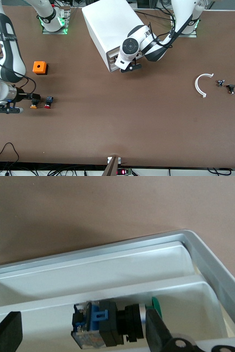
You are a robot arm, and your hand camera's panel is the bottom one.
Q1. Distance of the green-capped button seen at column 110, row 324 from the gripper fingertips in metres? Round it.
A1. 0.02 m

